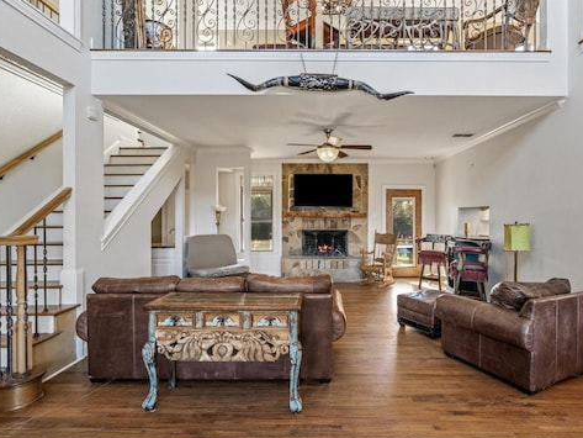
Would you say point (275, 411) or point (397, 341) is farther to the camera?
point (397, 341)

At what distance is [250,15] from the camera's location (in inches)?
299

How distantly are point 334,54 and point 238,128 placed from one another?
6.57ft

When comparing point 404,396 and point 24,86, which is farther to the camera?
point 24,86

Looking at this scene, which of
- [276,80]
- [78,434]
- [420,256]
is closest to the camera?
[78,434]

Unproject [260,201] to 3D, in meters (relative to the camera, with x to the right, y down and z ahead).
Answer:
(-0.64, -0.37, 8.32)

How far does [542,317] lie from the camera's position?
269cm

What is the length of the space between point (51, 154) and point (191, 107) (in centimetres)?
193

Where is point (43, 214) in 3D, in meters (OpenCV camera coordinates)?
(-2.00, -0.04, 3.26)

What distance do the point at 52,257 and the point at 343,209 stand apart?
546 centimetres

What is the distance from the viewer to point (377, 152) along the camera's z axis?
7.10 metres

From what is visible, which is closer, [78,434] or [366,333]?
[78,434]

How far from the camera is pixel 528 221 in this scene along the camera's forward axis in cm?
431

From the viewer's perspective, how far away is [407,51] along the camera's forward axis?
3.64 meters

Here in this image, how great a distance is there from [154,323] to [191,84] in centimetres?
234

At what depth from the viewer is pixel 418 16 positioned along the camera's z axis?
13.5ft

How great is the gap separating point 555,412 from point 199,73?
404 centimetres

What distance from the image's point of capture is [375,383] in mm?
2961

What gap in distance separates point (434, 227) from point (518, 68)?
4859 mm

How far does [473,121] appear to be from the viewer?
4.63m

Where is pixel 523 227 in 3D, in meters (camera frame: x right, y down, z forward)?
(2.55, 0.09, 4.02)

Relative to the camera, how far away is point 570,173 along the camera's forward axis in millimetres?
3477

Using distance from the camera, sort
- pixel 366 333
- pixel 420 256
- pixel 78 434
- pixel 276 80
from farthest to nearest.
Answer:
pixel 420 256
pixel 366 333
pixel 276 80
pixel 78 434
